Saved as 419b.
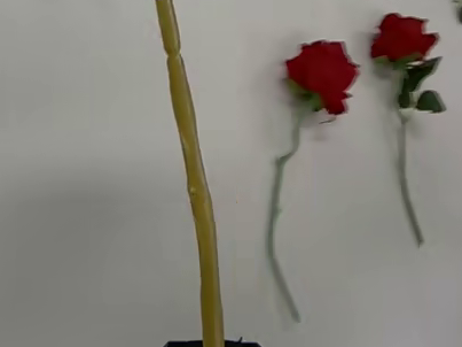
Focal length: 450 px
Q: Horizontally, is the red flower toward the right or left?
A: right
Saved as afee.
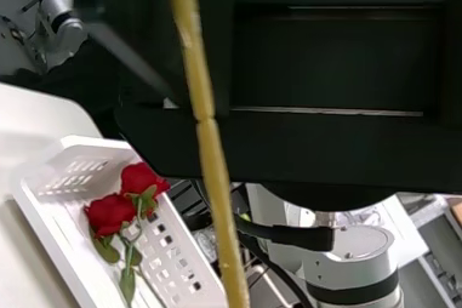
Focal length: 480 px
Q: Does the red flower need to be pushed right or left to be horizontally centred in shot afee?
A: right
